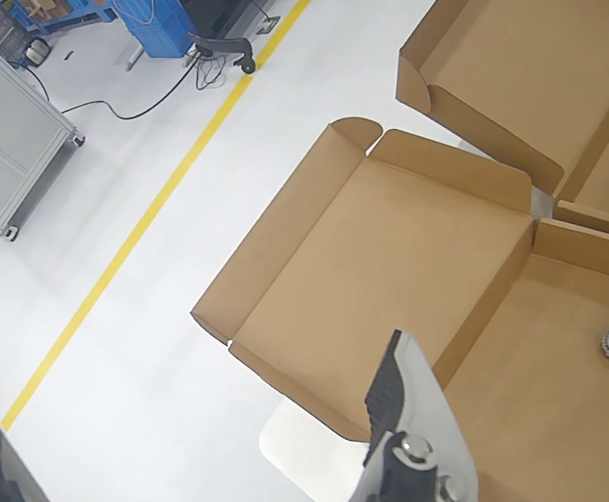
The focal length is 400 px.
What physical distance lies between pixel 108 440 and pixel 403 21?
210.1 centimetres

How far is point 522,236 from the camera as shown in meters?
0.504

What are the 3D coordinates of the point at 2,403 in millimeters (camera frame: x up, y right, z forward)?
(-764, -1527, 1630)

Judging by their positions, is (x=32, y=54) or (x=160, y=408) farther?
(x=32, y=54)

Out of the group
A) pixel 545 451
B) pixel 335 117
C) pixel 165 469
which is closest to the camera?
pixel 545 451

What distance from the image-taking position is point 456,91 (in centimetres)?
52.3

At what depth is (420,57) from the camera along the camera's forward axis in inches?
20.04

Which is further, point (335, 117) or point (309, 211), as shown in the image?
point (335, 117)

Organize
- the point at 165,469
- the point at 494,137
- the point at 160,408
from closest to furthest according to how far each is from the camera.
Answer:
1. the point at 494,137
2. the point at 165,469
3. the point at 160,408

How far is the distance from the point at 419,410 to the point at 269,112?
2.005m

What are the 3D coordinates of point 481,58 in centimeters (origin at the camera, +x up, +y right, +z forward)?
(21.6, 19.5, 53.9)

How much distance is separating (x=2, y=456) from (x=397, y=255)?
1.569ft

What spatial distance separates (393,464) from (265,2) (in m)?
2.851

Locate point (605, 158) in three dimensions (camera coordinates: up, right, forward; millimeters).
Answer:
(110, 364, 591)

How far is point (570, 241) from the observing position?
1.647 feet

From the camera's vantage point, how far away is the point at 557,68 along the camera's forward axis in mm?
553

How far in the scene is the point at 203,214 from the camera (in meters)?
1.793

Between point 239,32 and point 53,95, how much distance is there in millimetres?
2248

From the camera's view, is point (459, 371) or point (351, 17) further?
point (351, 17)

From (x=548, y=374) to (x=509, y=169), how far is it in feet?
0.722

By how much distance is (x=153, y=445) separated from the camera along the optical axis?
1256 mm

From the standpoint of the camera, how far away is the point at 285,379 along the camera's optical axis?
1.467ft

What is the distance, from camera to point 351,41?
1991mm
